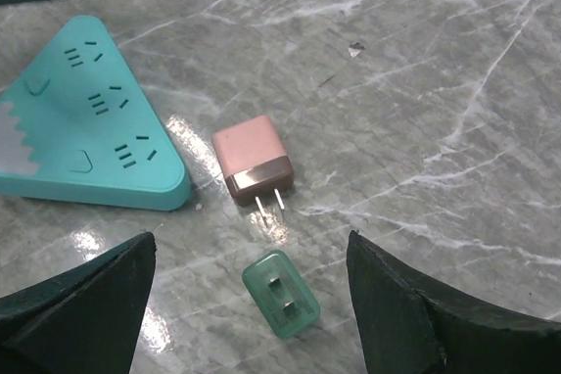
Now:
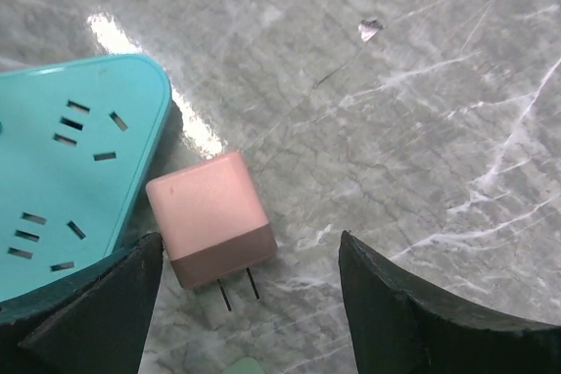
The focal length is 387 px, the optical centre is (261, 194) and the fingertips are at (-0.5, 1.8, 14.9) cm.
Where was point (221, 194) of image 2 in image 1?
[257, 138]
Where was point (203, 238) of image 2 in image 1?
[245, 165]
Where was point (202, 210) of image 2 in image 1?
[245, 149]
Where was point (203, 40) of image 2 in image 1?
[248, 65]
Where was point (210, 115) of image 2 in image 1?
[253, 106]
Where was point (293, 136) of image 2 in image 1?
[307, 116]
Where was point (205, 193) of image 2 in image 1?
[247, 138]
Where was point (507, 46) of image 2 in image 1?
[457, 52]
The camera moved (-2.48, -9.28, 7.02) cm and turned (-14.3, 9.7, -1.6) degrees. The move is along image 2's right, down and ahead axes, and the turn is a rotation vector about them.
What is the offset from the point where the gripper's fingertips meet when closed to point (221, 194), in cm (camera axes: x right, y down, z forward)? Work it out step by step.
Match in image 1: (257, 138)
Lens distortion: small
Corrected for the turn = (257, 138) rotated by (14.3, -9.7, 1.6) degrees = (191, 30)
Disparity in y = 30 - 194 = -164 px
Pixels from centre = 30 - 194 = -164 px
Depth = (focal length * move down - pixels from centre * move ahead) / disparity = (387 * (-9.28) - (-164) * 7.02) / (-164) = (-3591.36 - (-1151.28)) / (-164) = -2440.08 / (-164) = 14.9 cm
Right of the camera = (x - centre x) * depth / focal length = (221 - 261) * 14.9 / 387 = -1.5 cm
Down from the camera = (y - centre y) * depth / focal length = (194 - 194) * 14.9 / 387 = 0.0 cm
Offset = (right, down, depth) - fingertips = (-1.5, 0.0, 14.9) - (-0.5, 1.8, 14.9) = (-1.0, -1.8, 0.0) cm
Between the fingers? maybe
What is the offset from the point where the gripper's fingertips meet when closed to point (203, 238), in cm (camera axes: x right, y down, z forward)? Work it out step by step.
Match in image 1: (245, 165)
Lens distortion: small
Corrected for the turn = (245, 165) rotated by (14.3, -9.7, 1.6) degrees = (178, 60)
Disparity in y = 60 - 238 = -178 px
Pixels from centre = 60 - 194 = -134 px
Depth = (focal length * move down - pixels from centre * move ahead) / disparity = (387 * (-9.28) - (-134) * 7.02) / (-178) = (-3591.36 - (-940.68)) / (-178) = -2650.68 / (-178) = 14.9 cm
Right of the camera = (x - centre x) * depth / focal length = (203 - 261) * 14.9 / 387 = -2.2 cm
Down from the camera = (y - centre y) * depth / focal length = (238 - 194) * 14.9 / 387 = 1.7 cm
Offset = (right, down, depth) - fingertips = (-2.2, 1.7, 14.9) - (-0.5, 1.8, 14.9) = (-1.7, -0.1, 0.0) cm
Between the fingers? yes
